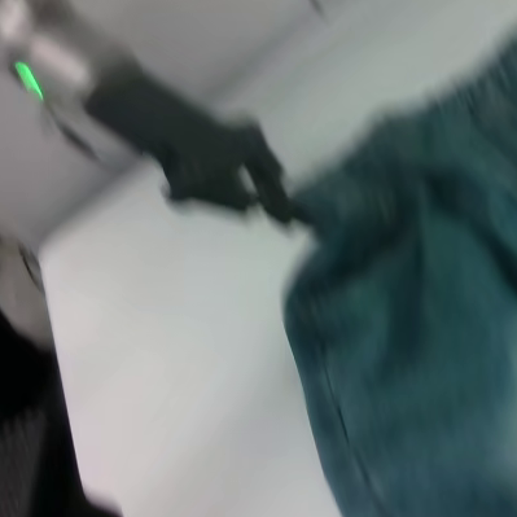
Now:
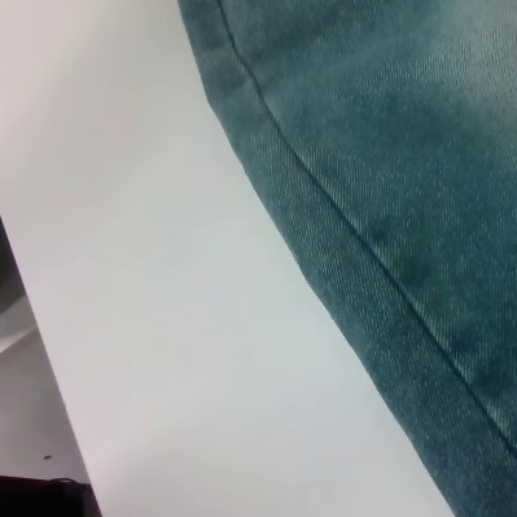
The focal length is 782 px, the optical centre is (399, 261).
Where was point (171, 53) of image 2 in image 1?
[299, 437]
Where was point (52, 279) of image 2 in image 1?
out of view
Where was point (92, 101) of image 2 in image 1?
[230, 476]
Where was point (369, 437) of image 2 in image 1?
out of view
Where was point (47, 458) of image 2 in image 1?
out of view
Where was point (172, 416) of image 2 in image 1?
out of view
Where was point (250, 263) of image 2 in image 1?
out of view
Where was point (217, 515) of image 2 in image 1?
out of view
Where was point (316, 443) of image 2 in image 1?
out of view
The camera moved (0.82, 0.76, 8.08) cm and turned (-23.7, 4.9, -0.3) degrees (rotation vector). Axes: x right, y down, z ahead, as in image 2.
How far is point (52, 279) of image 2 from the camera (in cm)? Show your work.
Match in image 1: out of view, so can't triangulate
Estimated depth ≈ 34.1 cm
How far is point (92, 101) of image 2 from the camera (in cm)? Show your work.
Match in image 1: (230, 476)
Lens distortion: small
Without the rotation = (230, 476) rotated by (23.7, -4.9, 0.3) degrees = (163, 146)
Shift in x = 163 − 92 = 71 px
Pixels from centre = 163 − 399 = -236 px
Depth = (focal length × move right − pixels from centre × move ahead) / shift = (782 × 0.82 − (-236) × 8.08) / 71 = (641.24 − (-1906.88)) / 71 = 2548.12 / 71 = 35.9 cm
